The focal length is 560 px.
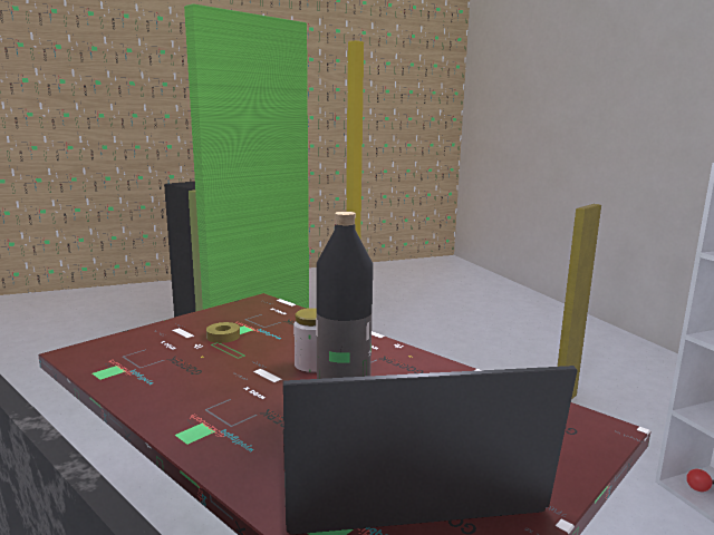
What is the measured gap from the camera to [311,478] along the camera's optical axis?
0.60 meters

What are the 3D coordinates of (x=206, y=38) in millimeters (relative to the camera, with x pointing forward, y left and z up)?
(1868, 498, 761)

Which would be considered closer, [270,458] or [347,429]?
[347,429]

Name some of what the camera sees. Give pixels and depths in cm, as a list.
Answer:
- bottle (344, 303): 83.8 cm
- jar (306, 340): 99.7 cm
- laptop (422, 446): 60.6 cm

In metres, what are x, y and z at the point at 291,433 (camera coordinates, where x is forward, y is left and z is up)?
(0.575, 0.067, -0.169)

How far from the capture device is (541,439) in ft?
2.05

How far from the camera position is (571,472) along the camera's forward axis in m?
0.75

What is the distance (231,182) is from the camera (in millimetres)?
2047

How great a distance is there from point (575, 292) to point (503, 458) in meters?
1.79

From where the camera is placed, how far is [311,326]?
3.258ft

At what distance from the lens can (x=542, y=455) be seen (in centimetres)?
63.5

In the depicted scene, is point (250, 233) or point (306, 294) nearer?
point (250, 233)

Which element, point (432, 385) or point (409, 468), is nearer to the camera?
point (432, 385)

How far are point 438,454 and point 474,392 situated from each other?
83 millimetres

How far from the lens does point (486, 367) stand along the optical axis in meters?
2.80

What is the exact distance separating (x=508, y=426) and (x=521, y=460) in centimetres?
5.4

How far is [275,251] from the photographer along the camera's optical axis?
2.26m

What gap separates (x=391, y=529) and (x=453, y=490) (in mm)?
84
